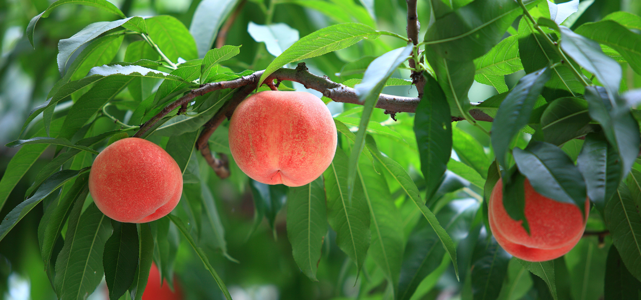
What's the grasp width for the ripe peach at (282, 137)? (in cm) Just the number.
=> 7.1
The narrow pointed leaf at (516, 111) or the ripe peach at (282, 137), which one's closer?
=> narrow pointed leaf
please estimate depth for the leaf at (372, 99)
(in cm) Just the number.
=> 28.4
